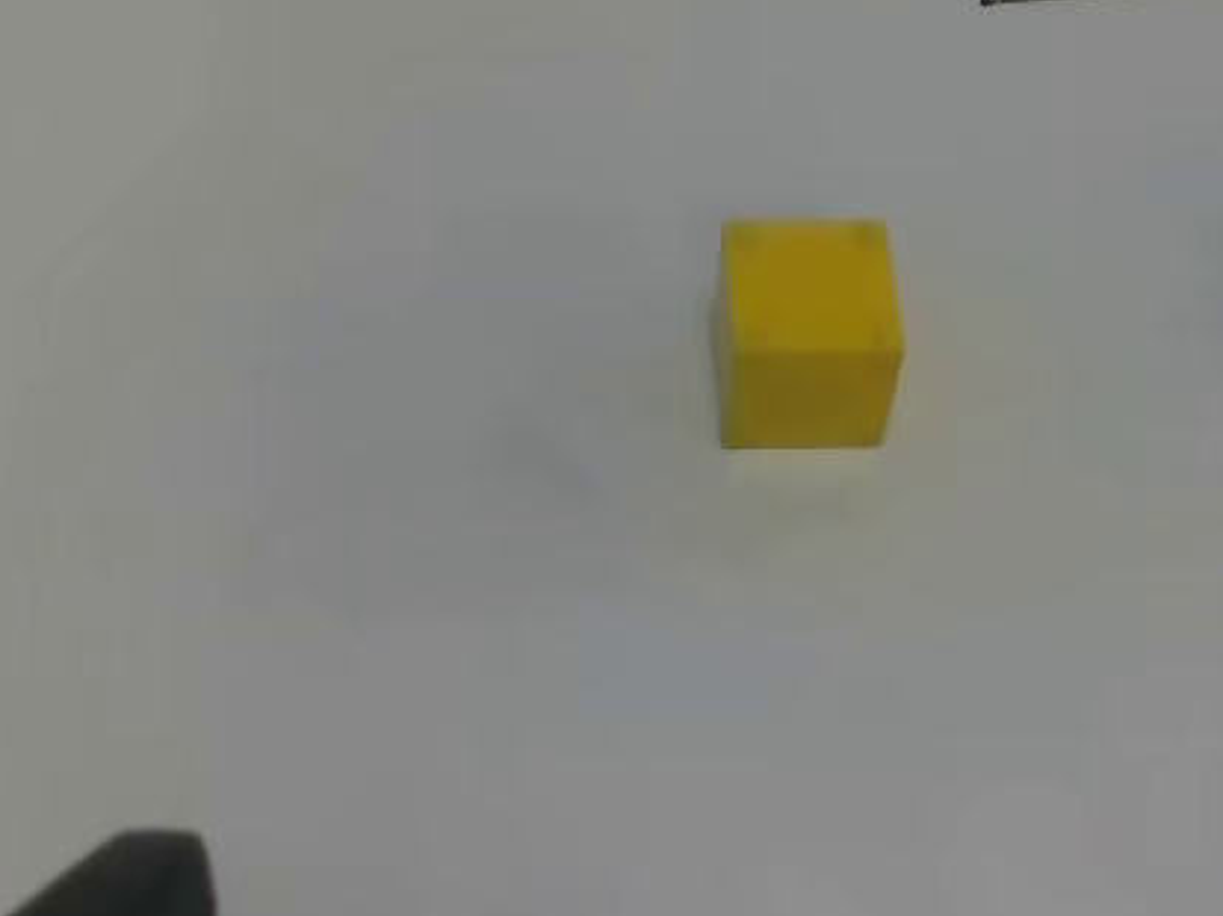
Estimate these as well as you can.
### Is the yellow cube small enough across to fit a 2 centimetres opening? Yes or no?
no

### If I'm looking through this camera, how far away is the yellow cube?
approx. 41.1 centimetres

